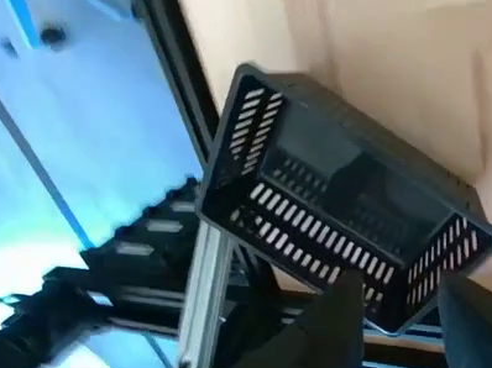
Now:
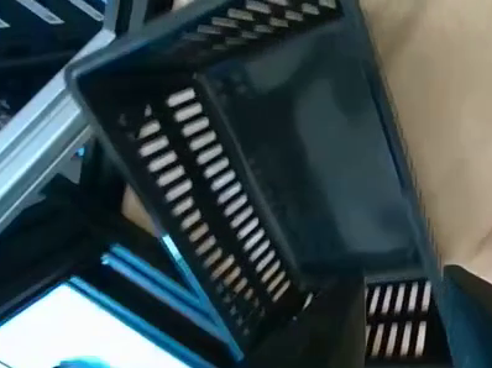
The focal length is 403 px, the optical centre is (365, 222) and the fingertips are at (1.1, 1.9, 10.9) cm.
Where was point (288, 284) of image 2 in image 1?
[392, 270]
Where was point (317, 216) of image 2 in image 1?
[384, 211]
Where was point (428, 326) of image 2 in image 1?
[476, 231]
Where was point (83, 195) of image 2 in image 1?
[255, 291]
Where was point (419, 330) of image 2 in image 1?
[472, 237]
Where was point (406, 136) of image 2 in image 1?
[380, 121]
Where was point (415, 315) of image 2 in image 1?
[463, 234]
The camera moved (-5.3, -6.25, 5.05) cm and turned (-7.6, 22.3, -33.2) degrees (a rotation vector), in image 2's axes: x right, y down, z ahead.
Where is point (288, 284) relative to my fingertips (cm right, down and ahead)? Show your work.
In image 1: (392, 270)
Lens distortion: small
Without the rotation = (392, 270) rotated by (7.6, -22.3, 33.2) degrees = (222, 181)
Parallax in y = 181 − 284 = -103 px
Pixels from centre = 181 − 222 = -41 px
Depth = (focal length × move down − pixels from centre × move ahead) / parallax = (403 × (-6.25) − (-41) × 5.05) / (-103) = (-2518.75 − (-207.05)) / (-103) = -2311.7 / (-103) = 22.4 cm
Right of the camera = (x − centre x) × depth / focal length = (288 − 365) × 22.4 / 403 = -4.3 cm
Down from the camera = (y − centre y) × depth / focal length = (284 − 222) × 22.4 / 403 = 3.4 cm
From the fingertips = (right, down, depth) − fingertips = (-4.3, 3.4, 22.4) − (1.1, 1.9, 10.9) = (-5.4, 1.5, 11.5) cm
Would closing now pinch that exact spot? no
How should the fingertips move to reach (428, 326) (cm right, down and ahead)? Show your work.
In image 1: (476, 231)
Lens distortion: small
Without the rotation = (476, 231) rotated by (7.6, -22.3, 33.2) degrees = (317, 194)
Parallax in y = 194 − 326 = -132 px
Pixels from centre = 194 − 222 = -28 px
Depth = (focal length × move down − pixels from centre × move ahead) / parallax = (403 × (-6.25) − (-28) × 5.05) / (-132) = (-2518.75 − (-141.4)) / (-132) = -2377.35 / (-132) = 18.0 cm
Right of the camera = (x − centre x) × depth / focal length = (428 − 365) × 18.0 / 403 = 2.8 cm
Down from the camera = (y − centre y) × depth / focal length = (326 − 222) × 18.0 / 403 = 4.6 cm
From the fingertips = (right, down, depth) − fingertips = (2.8, 4.6, 18.0) − (1.1, 1.9, 10.9) = (1.7, 2.7, 7.1) cm
Would closing now pinch that exact spot? no
